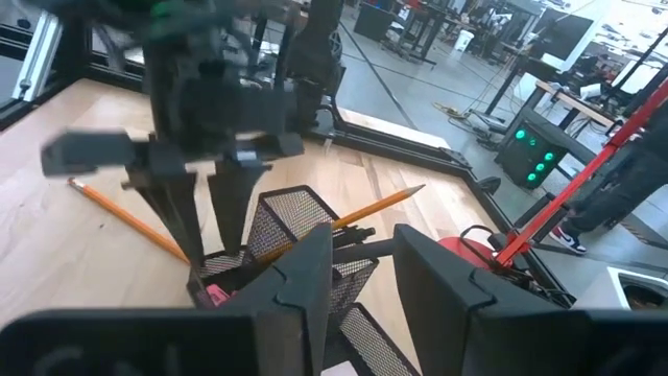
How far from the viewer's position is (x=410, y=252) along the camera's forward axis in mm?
87

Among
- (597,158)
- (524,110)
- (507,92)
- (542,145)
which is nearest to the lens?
(597,158)

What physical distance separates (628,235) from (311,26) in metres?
4.070

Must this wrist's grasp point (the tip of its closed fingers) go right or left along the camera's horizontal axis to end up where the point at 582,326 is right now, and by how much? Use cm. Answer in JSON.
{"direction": "right", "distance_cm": 1.6}

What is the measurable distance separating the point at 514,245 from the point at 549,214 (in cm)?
6.0

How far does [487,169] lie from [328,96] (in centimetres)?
309.8

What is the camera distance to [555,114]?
11.415ft

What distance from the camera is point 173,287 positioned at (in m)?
0.296

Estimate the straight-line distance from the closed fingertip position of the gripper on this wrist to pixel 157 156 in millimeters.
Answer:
161

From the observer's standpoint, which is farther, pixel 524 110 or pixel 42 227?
pixel 524 110

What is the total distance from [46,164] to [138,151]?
0.050 metres

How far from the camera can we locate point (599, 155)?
43.5 cm

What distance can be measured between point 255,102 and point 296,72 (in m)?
0.357

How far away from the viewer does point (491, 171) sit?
327.6 cm

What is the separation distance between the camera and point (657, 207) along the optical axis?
3.667 metres

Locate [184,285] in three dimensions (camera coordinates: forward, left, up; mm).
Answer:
(301, 133, -89)

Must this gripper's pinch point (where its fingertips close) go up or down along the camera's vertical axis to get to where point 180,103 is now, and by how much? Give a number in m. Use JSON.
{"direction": "up", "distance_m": 0.071}

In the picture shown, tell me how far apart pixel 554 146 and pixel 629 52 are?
4.692 feet

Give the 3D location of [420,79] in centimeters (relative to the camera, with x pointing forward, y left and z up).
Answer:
(504.8, -129.8, 158.4)

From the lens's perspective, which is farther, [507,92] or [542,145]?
[507,92]

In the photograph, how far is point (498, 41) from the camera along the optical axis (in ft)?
14.868

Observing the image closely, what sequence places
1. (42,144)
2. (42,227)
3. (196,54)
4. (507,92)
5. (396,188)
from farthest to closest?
1. (507,92)
2. (396,188)
3. (42,144)
4. (42,227)
5. (196,54)

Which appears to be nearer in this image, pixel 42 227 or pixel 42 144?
pixel 42 227

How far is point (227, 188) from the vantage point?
269 mm

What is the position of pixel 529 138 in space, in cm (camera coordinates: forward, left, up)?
(327.0, -190.9, 46.3)

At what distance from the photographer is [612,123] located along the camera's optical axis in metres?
2.717

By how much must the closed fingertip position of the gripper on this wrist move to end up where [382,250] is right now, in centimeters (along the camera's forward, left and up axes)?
(9.9, -2.0, -2.1)
